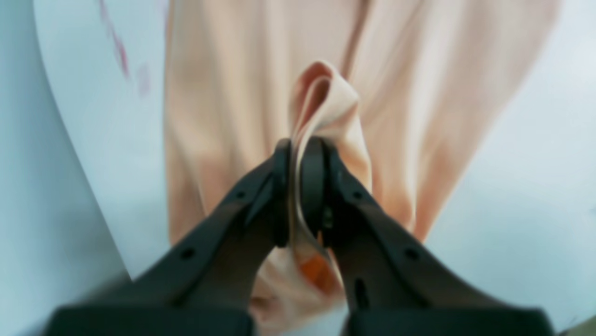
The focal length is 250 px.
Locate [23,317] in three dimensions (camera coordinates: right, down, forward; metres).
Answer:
(-0.502, 0.263, 0.440)

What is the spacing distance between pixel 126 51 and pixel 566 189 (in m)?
0.471

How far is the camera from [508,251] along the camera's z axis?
20.5 cm

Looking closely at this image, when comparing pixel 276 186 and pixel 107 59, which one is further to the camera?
pixel 107 59

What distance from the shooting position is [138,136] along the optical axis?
33.6 centimetres

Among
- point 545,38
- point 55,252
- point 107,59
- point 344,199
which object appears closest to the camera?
point 344,199

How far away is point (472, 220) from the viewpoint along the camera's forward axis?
0.211 meters

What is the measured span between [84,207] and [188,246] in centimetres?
62.1

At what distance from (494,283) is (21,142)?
72.8 centimetres

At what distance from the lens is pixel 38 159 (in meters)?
0.469

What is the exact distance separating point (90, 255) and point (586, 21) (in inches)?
30.68

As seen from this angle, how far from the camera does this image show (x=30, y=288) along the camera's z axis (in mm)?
452

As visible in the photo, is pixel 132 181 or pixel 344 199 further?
pixel 132 181

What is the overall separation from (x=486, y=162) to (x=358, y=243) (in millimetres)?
180

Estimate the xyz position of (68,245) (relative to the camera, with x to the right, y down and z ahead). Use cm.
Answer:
(-46.9, 14.9, 49.8)

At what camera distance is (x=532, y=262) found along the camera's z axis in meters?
0.199

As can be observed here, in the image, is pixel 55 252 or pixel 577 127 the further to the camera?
pixel 55 252

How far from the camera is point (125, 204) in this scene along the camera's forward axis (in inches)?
14.38

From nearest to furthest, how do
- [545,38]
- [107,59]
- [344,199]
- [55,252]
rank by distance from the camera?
[344,199] → [545,38] → [107,59] → [55,252]

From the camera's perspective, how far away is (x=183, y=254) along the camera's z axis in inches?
2.48

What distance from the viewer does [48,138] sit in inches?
18.47

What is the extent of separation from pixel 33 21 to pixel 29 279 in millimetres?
446

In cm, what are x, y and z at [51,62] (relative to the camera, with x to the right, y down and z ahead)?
(-38.4, -16.5, 37.8)
